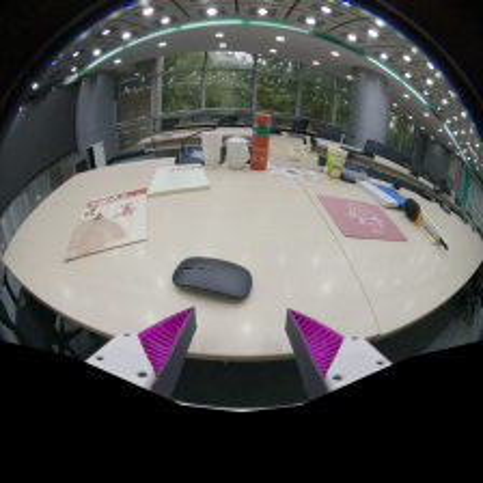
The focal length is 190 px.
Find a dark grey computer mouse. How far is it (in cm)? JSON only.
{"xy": [212, 277], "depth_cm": 24.5}
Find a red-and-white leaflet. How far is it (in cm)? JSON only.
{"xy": [108, 223], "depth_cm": 36.5}
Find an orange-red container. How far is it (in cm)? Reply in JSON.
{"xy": [259, 143], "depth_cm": 61.7}
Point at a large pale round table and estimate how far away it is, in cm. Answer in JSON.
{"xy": [281, 255], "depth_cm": 31.7}
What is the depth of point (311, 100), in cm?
411.5
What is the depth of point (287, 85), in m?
3.83
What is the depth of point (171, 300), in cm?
23.3
